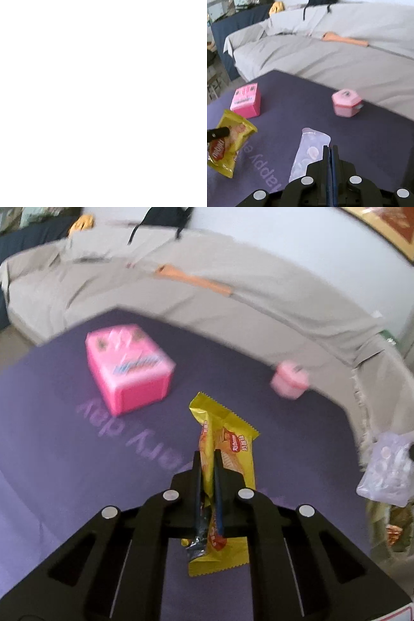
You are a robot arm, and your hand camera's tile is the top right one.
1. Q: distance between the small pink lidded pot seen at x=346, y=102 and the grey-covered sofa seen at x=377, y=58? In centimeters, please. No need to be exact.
~46 cm
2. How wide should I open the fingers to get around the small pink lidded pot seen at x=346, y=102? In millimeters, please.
~66 mm
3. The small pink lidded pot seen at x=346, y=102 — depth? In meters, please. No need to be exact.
~0.33 m
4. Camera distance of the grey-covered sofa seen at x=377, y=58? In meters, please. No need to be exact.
~0.67 m
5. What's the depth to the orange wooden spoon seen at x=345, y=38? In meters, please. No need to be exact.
~0.94 m
